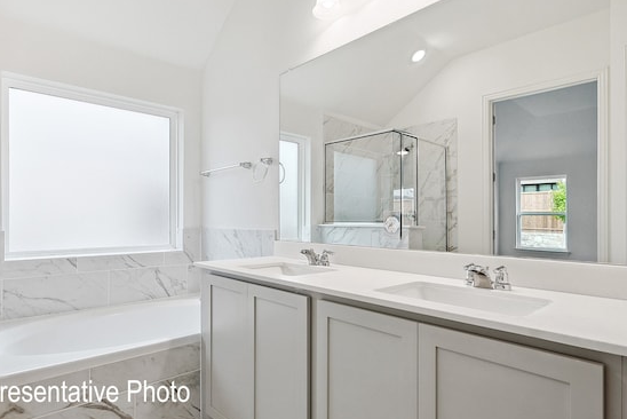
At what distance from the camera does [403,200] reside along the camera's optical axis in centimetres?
170

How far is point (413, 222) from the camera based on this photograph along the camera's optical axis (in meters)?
1.68

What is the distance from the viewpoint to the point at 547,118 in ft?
4.27

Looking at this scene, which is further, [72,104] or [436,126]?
[72,104]

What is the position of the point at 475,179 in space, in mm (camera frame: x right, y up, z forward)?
(641, 119, 1466)

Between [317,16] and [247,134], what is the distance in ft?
3.08

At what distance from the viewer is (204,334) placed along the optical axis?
1.88 meters

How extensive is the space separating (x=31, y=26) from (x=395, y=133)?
7.90 ft

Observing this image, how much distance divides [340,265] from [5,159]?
86.4 inches

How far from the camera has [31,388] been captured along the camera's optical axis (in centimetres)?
146

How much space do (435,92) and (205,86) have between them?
2179 millimetres

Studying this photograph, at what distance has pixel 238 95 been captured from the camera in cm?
275

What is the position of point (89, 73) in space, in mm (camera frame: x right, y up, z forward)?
(-1592, 962, 2514)

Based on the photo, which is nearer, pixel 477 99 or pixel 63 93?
pixel 477 99

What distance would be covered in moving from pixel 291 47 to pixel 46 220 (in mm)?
2020

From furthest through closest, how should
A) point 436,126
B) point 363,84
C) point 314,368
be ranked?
point 363,84
point 436,126
point 314,368

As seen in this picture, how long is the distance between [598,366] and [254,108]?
2.36 metres

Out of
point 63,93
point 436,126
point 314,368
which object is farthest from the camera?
point 63,93

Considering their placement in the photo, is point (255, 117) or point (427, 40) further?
point (255, 117)

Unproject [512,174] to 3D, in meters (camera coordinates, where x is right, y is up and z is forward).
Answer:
(0.73, 0.13, 1.37)

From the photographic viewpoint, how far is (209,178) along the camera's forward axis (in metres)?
3.02

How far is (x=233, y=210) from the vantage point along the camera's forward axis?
9.03ft

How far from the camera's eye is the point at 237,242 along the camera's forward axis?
2.69 metres
